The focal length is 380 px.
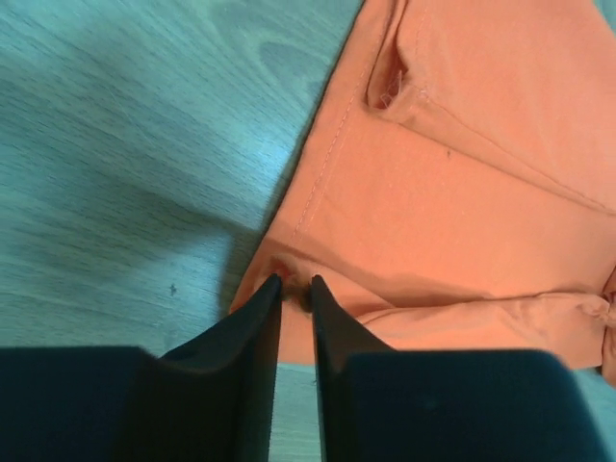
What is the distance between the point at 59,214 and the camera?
13.3 centimetres

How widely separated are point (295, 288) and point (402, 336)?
0.09m

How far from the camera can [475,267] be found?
0.26 m

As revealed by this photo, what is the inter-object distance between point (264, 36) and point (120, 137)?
6.6 centimetres

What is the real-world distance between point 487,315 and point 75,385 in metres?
0.28

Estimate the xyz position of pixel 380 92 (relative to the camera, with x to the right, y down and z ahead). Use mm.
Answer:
(31, -65, 169)

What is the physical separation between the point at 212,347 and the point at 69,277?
0.315 feet

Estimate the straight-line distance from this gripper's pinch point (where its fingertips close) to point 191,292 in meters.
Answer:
0.05

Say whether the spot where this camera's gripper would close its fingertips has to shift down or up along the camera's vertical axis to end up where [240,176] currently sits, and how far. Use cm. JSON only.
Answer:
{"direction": "up", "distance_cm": 4.2}

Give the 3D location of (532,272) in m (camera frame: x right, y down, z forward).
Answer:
(0.181, 0.030, 0.305)

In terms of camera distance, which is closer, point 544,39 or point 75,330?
point 75,330

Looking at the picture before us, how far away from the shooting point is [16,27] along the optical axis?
0.11 m

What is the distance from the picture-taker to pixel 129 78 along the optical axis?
129 mm

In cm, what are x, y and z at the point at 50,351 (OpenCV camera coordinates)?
(-2.4, 1.1, 3.4)

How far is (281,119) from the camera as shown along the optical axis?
160mm

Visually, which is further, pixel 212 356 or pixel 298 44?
pixel 298 44

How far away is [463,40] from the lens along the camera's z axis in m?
0.19

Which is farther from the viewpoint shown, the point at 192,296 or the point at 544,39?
the point at 544,39

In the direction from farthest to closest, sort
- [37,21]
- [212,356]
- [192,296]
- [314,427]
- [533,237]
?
[533,237]
[314,427]
[192,296]
[37,21]
[212,356]

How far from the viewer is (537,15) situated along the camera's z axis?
0.676 feet

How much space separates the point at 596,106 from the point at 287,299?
0.25 metres

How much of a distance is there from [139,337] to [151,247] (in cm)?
4.2

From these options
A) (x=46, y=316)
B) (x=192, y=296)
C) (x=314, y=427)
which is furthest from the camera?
(x=314, y=427)

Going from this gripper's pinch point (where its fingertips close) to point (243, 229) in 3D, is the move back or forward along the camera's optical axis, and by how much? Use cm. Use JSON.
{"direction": "forward", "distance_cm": 2.0}

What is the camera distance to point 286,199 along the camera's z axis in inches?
6.74

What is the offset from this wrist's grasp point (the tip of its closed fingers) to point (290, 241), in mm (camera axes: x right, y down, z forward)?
(-4, -14, 29)

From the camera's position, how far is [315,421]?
241mm
